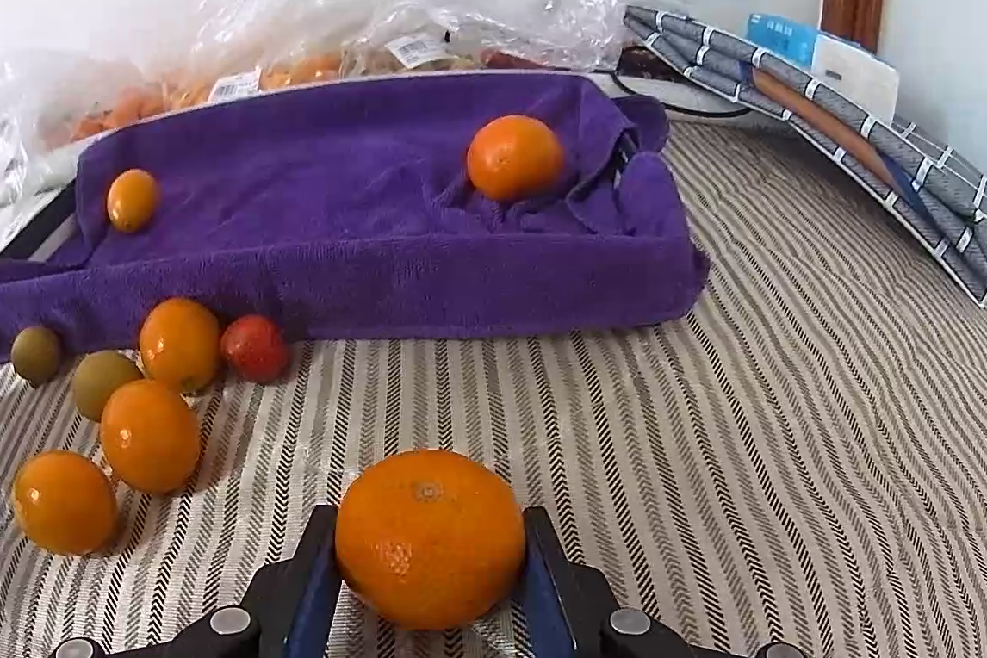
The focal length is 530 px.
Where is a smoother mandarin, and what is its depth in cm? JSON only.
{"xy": [431, 537], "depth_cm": 9.8}
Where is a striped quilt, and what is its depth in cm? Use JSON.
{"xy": [806, 488], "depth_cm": 12.9}
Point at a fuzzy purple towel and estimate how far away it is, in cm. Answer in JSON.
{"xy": [377, 213], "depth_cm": 23.6}
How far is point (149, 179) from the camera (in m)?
0.258
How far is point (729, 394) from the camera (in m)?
0.156
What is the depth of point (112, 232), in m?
0.262
